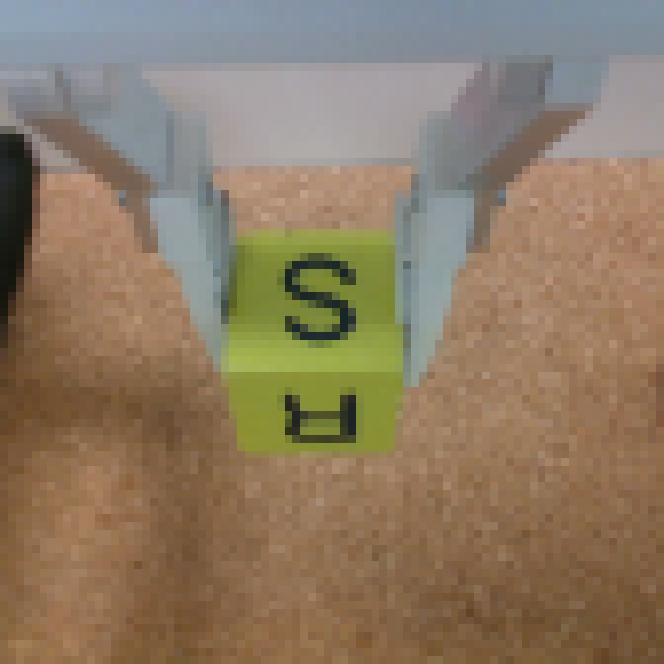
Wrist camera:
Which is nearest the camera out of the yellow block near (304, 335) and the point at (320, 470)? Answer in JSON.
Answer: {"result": "yellow block near (304, 335)"}
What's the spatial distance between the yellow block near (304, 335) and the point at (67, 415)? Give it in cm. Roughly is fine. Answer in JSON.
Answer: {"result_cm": 24}
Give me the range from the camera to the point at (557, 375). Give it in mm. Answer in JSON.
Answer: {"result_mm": 388}
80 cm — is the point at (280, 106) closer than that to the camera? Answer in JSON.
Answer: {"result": true}
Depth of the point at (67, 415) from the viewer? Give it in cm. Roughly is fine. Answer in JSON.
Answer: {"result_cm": 38}
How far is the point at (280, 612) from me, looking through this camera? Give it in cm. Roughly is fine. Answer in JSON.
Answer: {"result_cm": 33}
